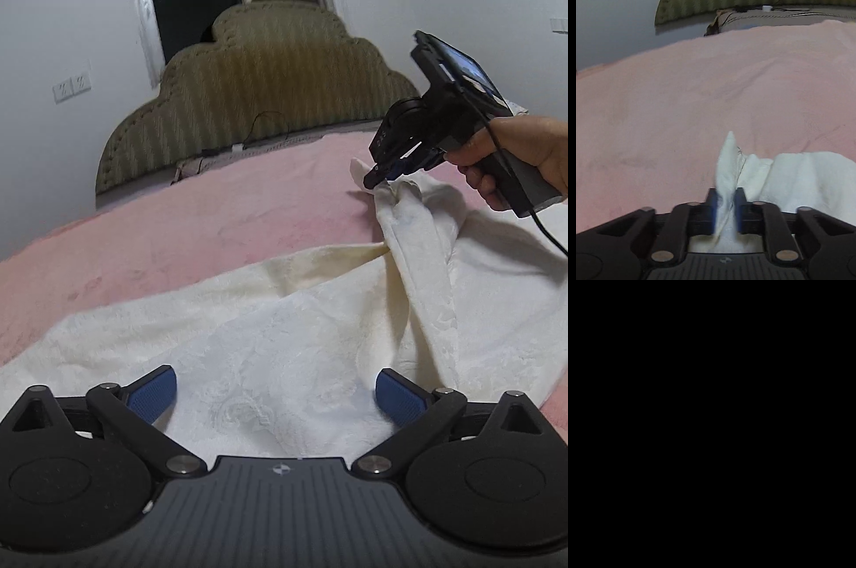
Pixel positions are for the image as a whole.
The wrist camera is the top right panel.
farther of the point at <710, 151> and the point at <719, 96>: The point at <719, 96>.
depth reading for the leg hem at <813, 177>: 0.134 metres.
estimated depth of the point at <607, 13>: 1.073 metres.
point-to-point distance the point at <719, 96>–the leg hem at <813, 177>: 0.180 metres.
